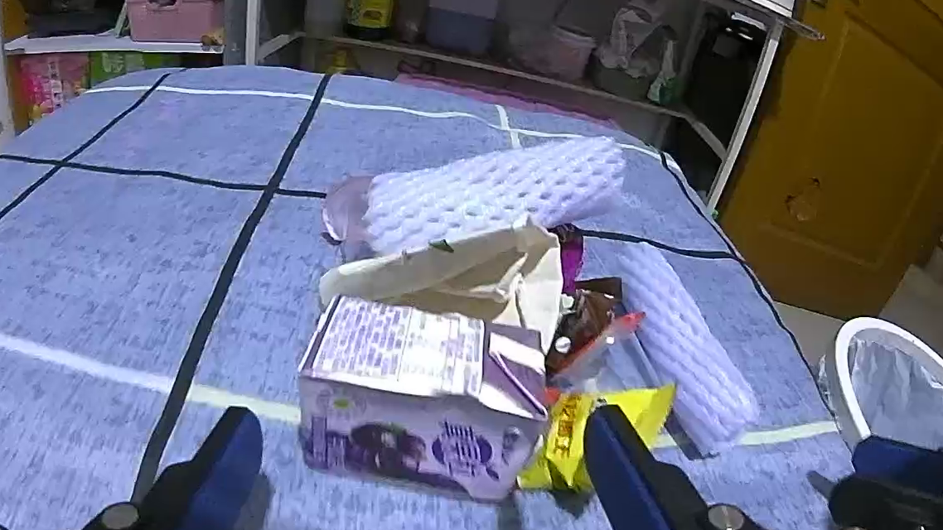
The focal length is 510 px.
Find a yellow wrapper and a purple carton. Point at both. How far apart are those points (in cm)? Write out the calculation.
Yellow wrapper: at (558, 464), depth ≈ 16.0 cm
Purple carton: at (411, 396), depth ≈ 13.7 cm
Offset across the image ≈ 5.8 cm
Depth offset = 16.0 − 13.7 = 2.3 cm
Distance = √(offset across the image² + depth offset²) = √(5.8² + 2.3²) = 6.2 cm
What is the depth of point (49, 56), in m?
0.92
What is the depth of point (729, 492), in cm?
17.2
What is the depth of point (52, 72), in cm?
95.0
